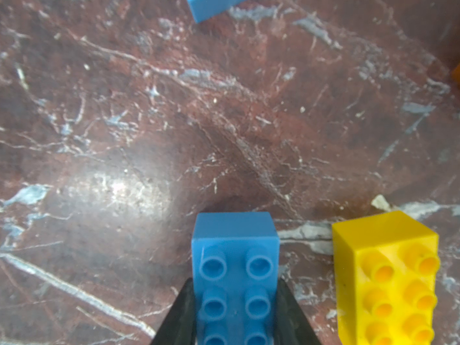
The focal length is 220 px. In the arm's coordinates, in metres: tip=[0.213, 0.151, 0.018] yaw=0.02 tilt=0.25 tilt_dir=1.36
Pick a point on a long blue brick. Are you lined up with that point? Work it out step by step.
Long blue brick: at (236, 277)
Spot straight below the gripper: (235, 289)
Offset right in the picture ≈ -0.001 m
Offset up in the picture ≈ 0.015 m
Picture right, in the arm's axes = (cos(yaw), sin(yaw)) = (cos(0.02), sin(0.02)) = (1.000, 0.020)
Picture up, in the arm's axes = (-sin(yaw), cos(yaw)) = (-0.020, 1.000)
Move = offset right × picture right + offset up × picture up = -0.001 × (1.000, 0.020) + 0.015 × (-0.020, 1.000) = (-0.001, 0.015) m
New position = tip + move = (0.213, 0.151) + (-0.001, 0.015) = (0.212, 0.166) m
Distance to move = √((-0.001)² + 0.015²) = 0.015 m
Lined up (within 0.02 m)? 0.015 < 0.02, so yes
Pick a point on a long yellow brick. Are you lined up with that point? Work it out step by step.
Long yellow brick: at (389, 286)
Spot straight below the gripper: (235, 289)
Offset right in the picture ≈ 0.059 m
Offset up in the picture ≈ 0.009 m
Picture right, in the arm's axes = (cos(yaw), sin(yaw)) = (cos(0.02), sin(0.02)) = (1.000, 0.020)
Picture up, in the arm's axes = (-sin(yaw), cos(yaw)) = (-0.020, 1.000)
Move = offset right × picture right + offset up × picture up = 0.059 × (1.000, 0.020) + 0.009 × (-0.020, 1.000) = (0.059, 0.010) m
New position = tip + move = (0.213, 0.151) + (0.059, 0.010) = (0.272, 0.161) m
Distance to move = √(0.059² + 0.010²) = 0.060 m
Lined up (within 0.02 m)? 0.060 ≥ 0.02, so no
